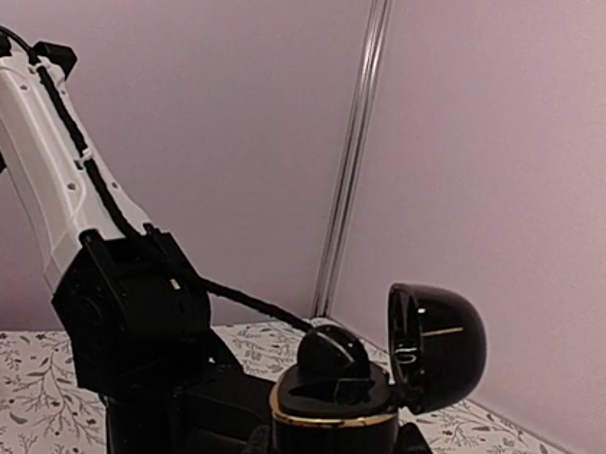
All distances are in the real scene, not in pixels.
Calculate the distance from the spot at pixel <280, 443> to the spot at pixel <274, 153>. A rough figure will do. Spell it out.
Eighty-nine centimetres
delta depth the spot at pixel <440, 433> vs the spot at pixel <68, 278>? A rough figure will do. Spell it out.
Forty centimetres
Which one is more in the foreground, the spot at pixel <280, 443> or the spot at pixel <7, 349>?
The spot at pixel <280, 443>
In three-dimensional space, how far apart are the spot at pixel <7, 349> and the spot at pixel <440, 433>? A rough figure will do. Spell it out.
Sixty-four centimetres
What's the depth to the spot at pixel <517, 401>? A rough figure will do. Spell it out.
Seventy-one centimetres
